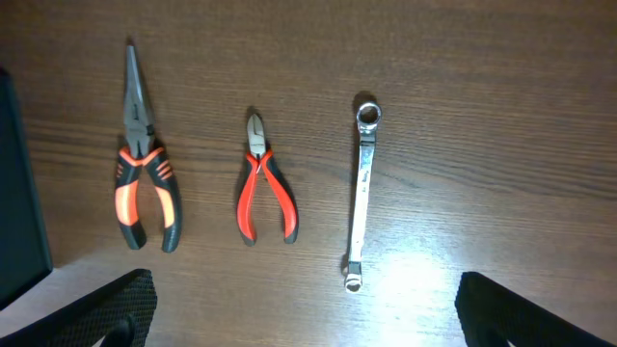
Specify the displacement of the fingertips to the wrench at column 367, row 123, resolved along the gripper's left-right, up-down and forward-back axes. Measure in cm. Answer in JSON. Positive means right and up and forward.
=> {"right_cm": 4.6, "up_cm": 0.6, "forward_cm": 15.9}
